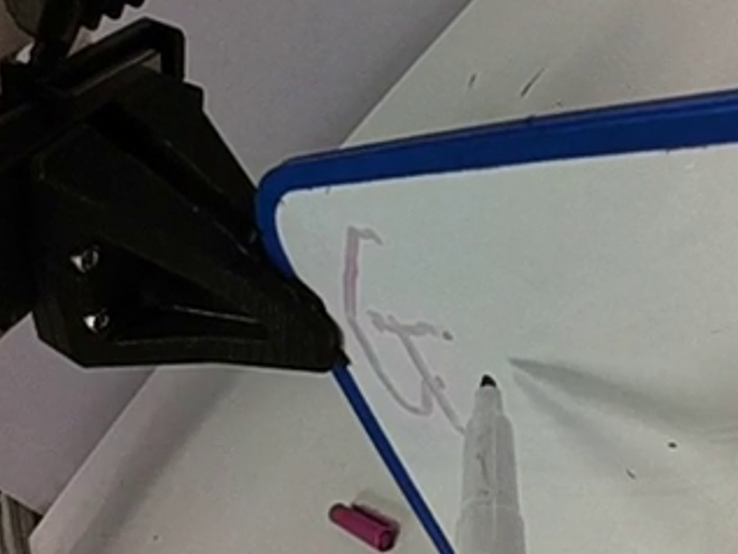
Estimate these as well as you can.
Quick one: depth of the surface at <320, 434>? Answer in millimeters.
450mm, roughly.
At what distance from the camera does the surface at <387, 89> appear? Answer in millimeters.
The depth is 671mm.
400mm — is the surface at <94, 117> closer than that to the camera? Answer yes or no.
Yes
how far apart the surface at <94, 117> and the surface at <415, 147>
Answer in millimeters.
Somewhere around 99mm.
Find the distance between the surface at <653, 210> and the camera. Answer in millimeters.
I'd estimate 105mm.
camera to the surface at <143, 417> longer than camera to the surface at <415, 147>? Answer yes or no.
Yes
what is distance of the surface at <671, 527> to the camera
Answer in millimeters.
The depth is 144mm.
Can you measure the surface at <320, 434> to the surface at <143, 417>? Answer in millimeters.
That's roughly 213mm.
